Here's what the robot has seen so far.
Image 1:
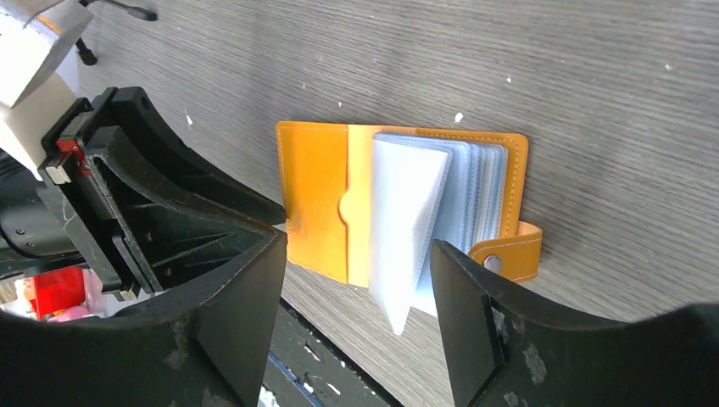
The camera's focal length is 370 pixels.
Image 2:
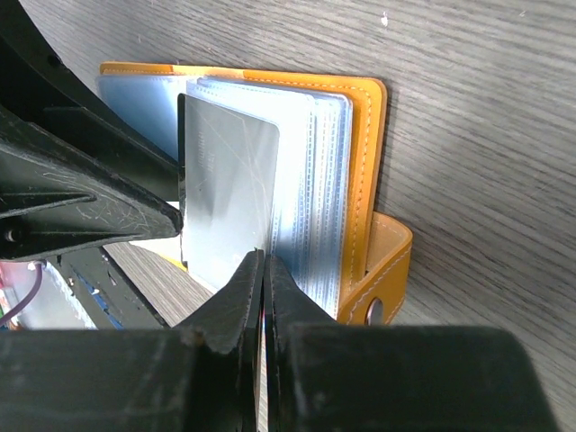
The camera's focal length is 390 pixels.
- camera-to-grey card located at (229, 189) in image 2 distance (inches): 6.1
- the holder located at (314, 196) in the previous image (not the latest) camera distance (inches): 9.7
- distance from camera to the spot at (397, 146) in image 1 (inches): 7.2
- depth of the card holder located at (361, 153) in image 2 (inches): 4.8
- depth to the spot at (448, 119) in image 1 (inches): 7.4
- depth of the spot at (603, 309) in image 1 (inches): 6.3
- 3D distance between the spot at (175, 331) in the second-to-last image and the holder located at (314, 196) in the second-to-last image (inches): 7.2
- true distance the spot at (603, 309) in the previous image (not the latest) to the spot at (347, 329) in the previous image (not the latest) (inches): 6.6
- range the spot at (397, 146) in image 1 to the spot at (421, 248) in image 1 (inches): 2.1
